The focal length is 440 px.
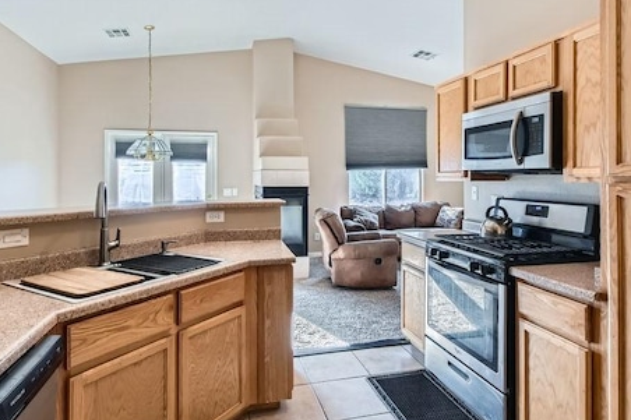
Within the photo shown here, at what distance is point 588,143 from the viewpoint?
6.96ft

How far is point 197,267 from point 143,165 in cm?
497

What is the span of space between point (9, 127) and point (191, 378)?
14.4 ft

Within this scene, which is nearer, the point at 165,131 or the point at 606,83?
the point at 606,83

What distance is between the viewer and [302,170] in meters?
6.18

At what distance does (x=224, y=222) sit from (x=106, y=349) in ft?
4.45

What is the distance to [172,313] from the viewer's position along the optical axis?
6.44 feet

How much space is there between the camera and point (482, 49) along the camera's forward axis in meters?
3.44

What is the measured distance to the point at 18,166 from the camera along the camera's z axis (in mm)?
5167

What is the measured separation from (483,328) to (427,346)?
0.72 meters

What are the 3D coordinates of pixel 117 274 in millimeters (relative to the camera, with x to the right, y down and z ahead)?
(-893, 285, 2011)

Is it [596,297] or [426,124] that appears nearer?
[596,297]

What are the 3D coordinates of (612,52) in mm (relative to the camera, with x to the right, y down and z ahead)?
(1023, -546, 1493)

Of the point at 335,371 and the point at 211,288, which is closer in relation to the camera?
the point at 211,288

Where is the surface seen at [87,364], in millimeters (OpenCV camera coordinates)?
(-813, 547, 1610)

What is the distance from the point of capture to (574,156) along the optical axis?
7.28 ft

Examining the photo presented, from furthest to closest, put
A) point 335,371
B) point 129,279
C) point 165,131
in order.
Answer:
point 165,131 > point 335,371 > point 129,279

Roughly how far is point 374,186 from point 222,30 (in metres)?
3.61

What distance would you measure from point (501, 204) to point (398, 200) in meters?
4.66

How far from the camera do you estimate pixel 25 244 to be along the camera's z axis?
197cm

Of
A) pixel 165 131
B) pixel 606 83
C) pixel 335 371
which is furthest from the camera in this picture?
pixel 165 131

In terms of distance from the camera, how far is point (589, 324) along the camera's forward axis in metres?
1.80

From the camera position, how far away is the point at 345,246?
5375mm
